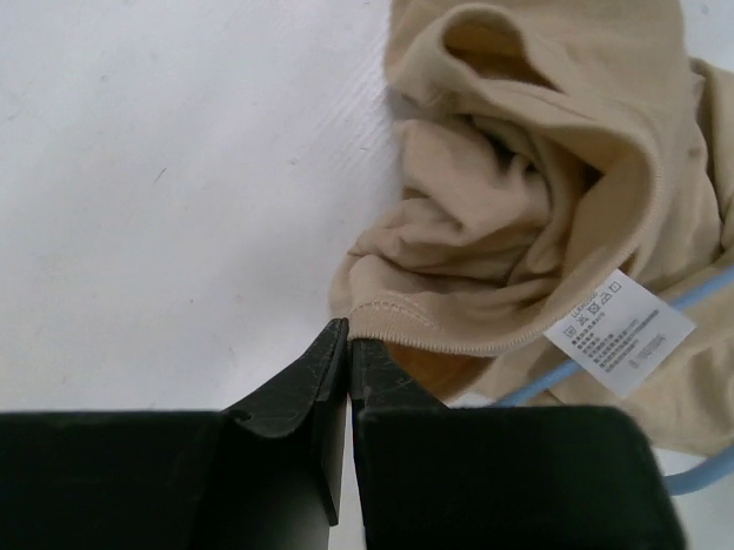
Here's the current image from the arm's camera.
[request] For the spot at (480, 120) and the spot at (234, 312), which is farther from the camera? Answer in a sentence.
[reply] The spot at (234, 312) is the more distant one.
[request] Estimate the camera's range to the spot at (287, 415). Round it. Answer in a sentence.
[reply] It's 7 cm away.
[request] What's the depth to the spot at (149, 42)? Round it. Answer in a sentence.
[reply] It's 27 cm away.
[request] The spot at (381, 252) or the spot at (559, 133), which one's closer? Answer in a sentence.
[reply] The closer one is the spot at (559, 133).
[request] For the log: distance between the spot at (606, 535) and the spot at (559, 133)? Round it. Tell me briefly.
[reply] About 16 cm, straight-line.
[request] What distance separates the spot at (606, 535) from the camera? Round it. Answer in a sentence.
[reply] It's about 3 cm away.
[request] How long would a straight line from the spot at (287, 415) to the spot at (381, 252) be? Round it. Tell me briefly.
[reply] roughly 14 cm
